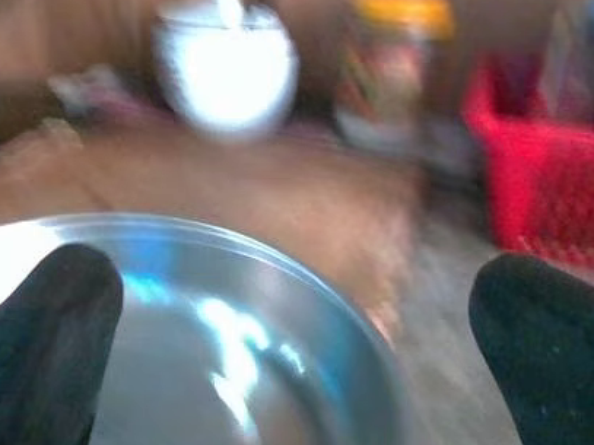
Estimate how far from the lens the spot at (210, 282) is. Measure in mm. 231 millimeters
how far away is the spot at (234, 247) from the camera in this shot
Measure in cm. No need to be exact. 23 centimeters
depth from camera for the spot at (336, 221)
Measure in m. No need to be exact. 0.37 meters
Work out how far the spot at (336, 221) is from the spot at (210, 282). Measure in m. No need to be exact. 0.15 meters
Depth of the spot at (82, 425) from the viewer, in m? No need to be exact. 0.08 meters
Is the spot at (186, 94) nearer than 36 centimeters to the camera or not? No
